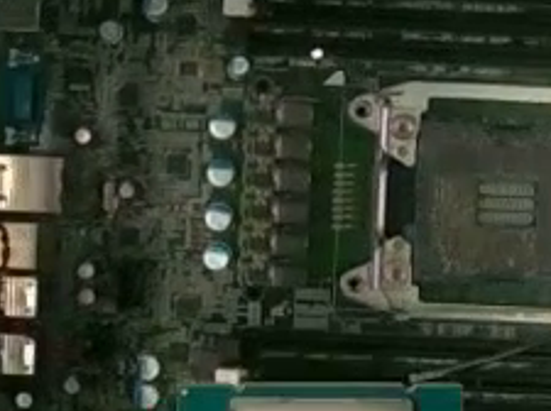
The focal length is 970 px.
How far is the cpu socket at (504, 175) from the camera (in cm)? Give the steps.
Physical span ≈ 7.6 cm
Edges: (497, 320), (509, 85)
Apparent span = sqrt((509 - 497)^2 + (320 - 85)^2) = 235 px
Distance = focal length * physical span / apparent span = 970 * 7.6 / 235 = 31.4 cm
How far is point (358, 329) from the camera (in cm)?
31.5
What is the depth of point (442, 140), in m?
0.311
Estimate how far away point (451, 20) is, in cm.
31.2
